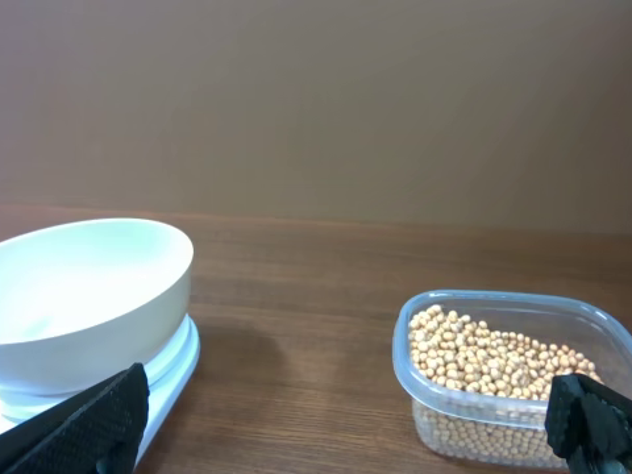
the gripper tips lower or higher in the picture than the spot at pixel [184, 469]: higher
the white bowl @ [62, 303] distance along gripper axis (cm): 22.6
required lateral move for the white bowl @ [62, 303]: left
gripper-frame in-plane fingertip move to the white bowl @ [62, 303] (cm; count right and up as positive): -24.7, -12.7
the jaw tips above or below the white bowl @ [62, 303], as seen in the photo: below
